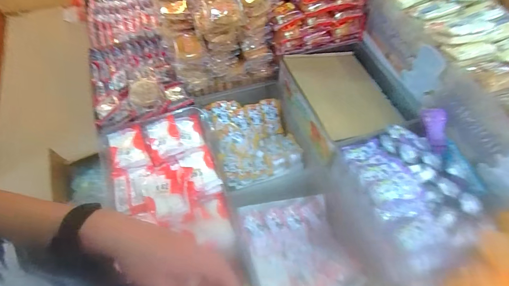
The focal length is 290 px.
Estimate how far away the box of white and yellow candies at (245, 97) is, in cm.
80.0
